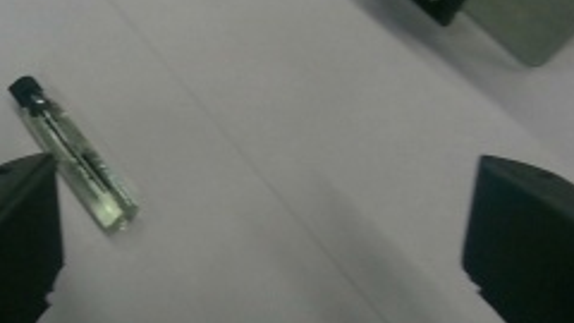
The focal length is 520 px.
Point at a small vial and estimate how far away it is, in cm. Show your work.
Location: (72, 156)
Edge pixels: (16, 79), (125, 225)
Apparent size = sqrt((125 - 16)**2 + (225 - 79)**2) = 182 px
True size ~ 5.3 cm
Depth = focal length * true size / apparent size = 520 * 5.3 / 182 = 15.1 cm
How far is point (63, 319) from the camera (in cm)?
13.2
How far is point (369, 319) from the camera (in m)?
0.126
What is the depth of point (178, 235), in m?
0.137
